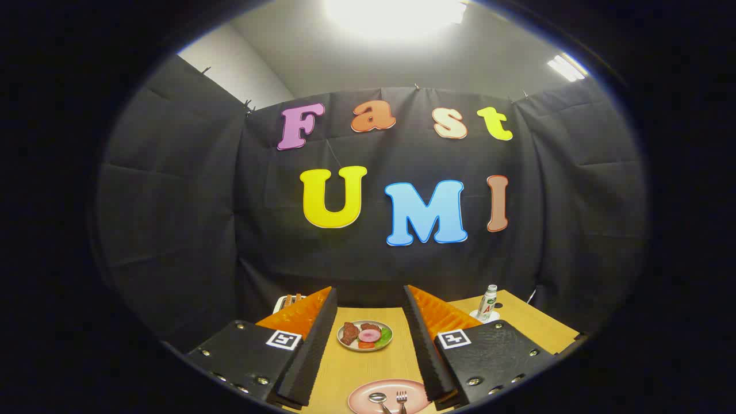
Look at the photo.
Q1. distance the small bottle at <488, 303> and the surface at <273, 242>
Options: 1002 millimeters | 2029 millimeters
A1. 1002 millimeters

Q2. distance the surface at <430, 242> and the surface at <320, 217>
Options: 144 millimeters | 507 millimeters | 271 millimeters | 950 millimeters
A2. 507 millimeters

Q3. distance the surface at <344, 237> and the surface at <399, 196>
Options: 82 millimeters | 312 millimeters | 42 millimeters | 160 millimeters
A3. 312 millimeters

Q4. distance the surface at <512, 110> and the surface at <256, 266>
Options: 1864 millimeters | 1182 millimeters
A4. 1864 millimeters

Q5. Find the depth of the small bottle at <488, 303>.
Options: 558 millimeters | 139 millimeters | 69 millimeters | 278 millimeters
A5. 558 millimeters

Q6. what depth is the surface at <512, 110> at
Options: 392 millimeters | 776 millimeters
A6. 776 millimeters

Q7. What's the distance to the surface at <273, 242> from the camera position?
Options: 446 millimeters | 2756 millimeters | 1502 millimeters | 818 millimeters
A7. 818 millimeters

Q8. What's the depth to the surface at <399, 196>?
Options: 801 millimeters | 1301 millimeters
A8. 801 millimeters

